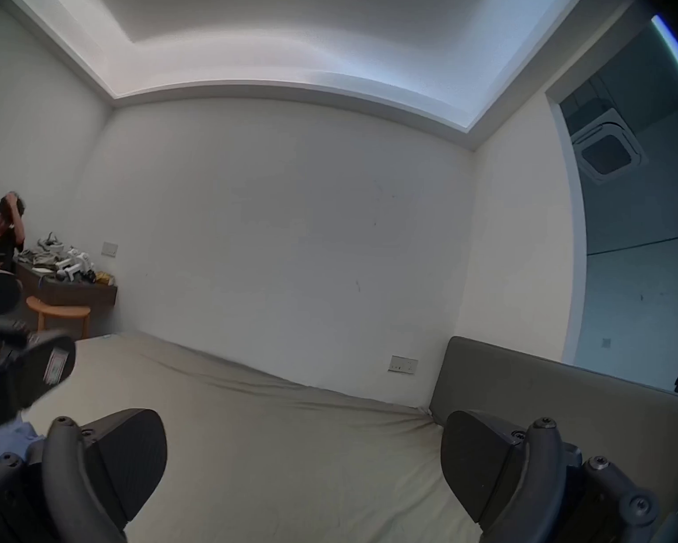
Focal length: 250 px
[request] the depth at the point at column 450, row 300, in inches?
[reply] 59.3 in
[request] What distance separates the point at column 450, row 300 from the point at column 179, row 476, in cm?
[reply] 160.1 cm
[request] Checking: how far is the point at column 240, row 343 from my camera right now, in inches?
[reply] 53.8 in
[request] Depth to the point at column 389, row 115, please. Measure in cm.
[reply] 157.8 cm
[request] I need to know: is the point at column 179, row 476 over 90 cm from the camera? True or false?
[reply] false
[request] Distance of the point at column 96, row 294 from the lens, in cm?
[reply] 110.3 cm
